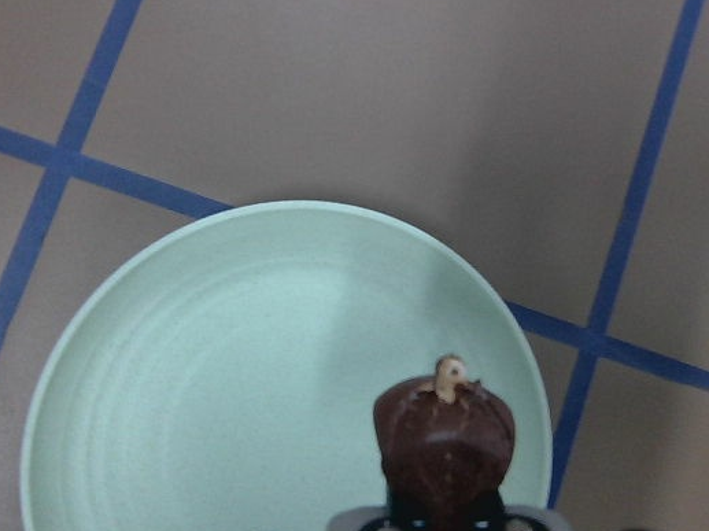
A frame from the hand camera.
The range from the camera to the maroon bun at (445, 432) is 13.8 cm.
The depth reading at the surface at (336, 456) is 27.5 cm.
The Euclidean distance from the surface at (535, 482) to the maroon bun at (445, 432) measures 14.2 cm.
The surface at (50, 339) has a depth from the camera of 26.5 cm.
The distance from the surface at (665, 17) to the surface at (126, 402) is 30.8 cm.
